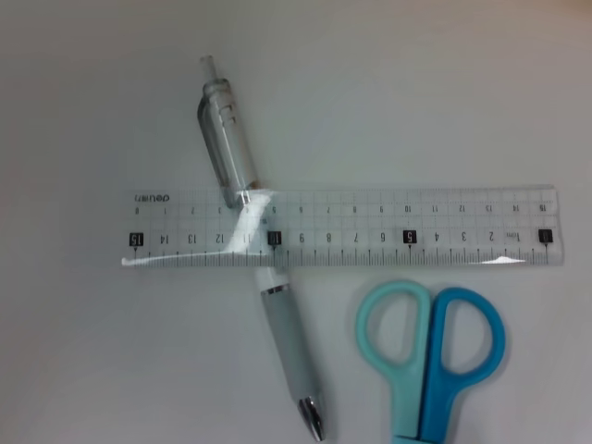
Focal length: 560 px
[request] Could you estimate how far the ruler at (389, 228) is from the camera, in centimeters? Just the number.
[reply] 21.1
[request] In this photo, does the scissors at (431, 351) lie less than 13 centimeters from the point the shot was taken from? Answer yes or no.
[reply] No
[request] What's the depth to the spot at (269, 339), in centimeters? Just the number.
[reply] 20.7
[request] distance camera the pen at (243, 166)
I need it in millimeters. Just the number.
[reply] 214
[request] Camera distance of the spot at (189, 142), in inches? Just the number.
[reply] 8.7
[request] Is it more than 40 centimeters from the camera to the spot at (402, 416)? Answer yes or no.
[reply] No
